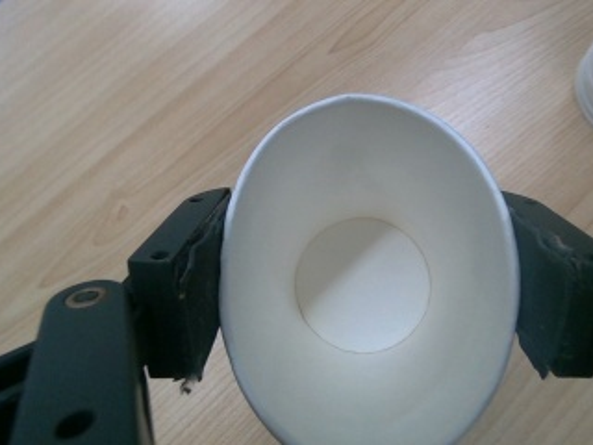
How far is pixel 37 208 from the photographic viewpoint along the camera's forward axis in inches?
10.19

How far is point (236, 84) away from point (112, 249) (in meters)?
0.122

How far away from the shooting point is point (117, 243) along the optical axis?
0.789 feet

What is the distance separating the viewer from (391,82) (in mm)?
227

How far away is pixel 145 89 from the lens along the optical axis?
264 millimetres

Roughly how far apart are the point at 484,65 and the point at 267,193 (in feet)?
0.588

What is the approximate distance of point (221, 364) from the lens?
0.210m

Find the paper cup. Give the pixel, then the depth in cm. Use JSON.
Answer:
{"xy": [367, 279], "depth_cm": 13.2}

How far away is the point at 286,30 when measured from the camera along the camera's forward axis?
252 mm

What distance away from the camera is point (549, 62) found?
0.687ft

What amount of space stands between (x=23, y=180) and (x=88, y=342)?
0.249 meters

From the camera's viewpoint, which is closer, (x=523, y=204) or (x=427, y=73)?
(x=523, y=204)

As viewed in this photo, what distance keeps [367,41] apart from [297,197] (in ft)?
0.531

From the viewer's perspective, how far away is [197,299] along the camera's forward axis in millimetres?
81

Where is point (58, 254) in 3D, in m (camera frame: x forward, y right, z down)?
(0.247, -0.138, 0.019)

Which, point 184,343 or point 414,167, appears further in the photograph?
point 414,167

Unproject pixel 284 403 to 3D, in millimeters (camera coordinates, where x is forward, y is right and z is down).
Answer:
(90, -2, 40)

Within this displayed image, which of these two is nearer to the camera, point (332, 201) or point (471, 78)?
point (332, 201)
